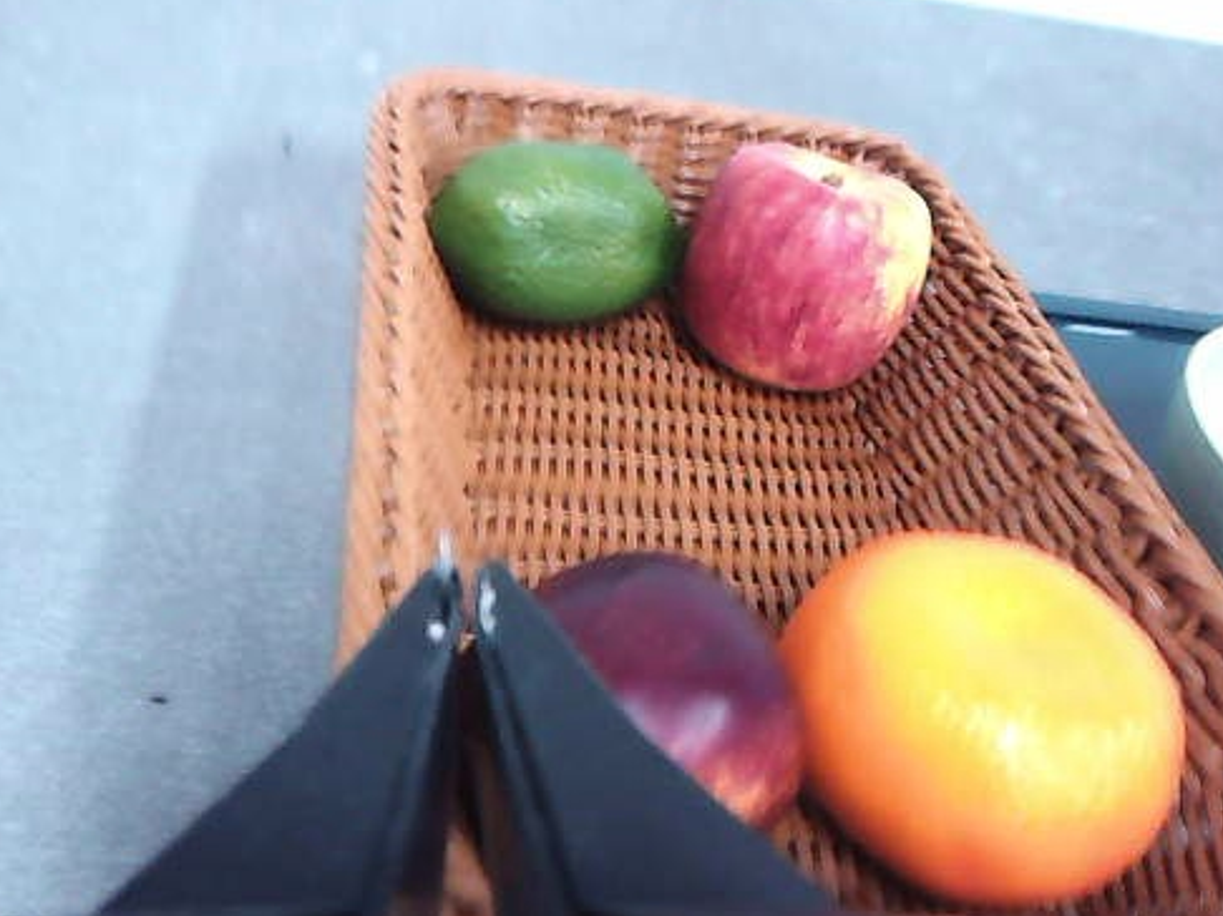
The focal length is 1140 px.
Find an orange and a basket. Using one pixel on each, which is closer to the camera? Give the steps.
Orange: at (987, 710), depth ≈ 21.4 cm
Basket: at (557, 446), depth ≈ 33.2 cm
Compare the depths: 21.4 < 33.2
Closer: orange
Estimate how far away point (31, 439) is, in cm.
31.5
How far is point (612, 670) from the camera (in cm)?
20.6
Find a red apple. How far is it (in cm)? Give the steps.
Position in the image: (809, 245)
Opposite edges: (768, 383), (837, 162)
Apparent span = sqrt((837 - 768)^2 + (383 - 162)^2) = 232 px
Physical span ≈ 7.1 cm
Distance from the camera = focal length * physical span / apparent span = 1140 * 7.1 / 232 = 34.9 cm
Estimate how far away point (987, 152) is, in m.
0.56
